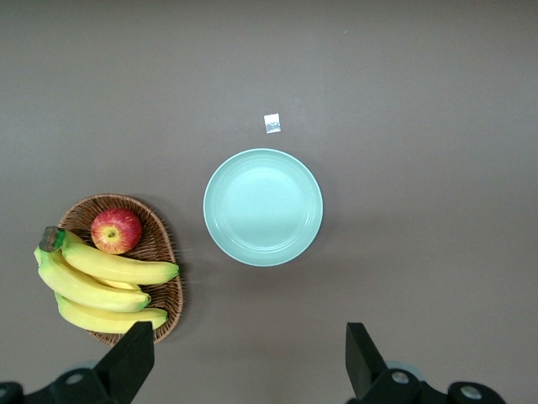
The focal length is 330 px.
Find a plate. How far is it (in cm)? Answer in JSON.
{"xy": [262, 198], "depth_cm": 55.8}
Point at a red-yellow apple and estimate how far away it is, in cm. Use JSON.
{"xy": [116, 227], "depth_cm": 51.1}
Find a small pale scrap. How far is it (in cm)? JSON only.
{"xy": [271, 119], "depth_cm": 54.4}
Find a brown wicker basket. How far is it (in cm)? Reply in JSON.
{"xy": [154, 247], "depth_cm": 57.6}
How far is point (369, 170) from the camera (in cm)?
54.9
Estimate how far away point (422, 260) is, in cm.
56.7
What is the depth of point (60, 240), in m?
0.46
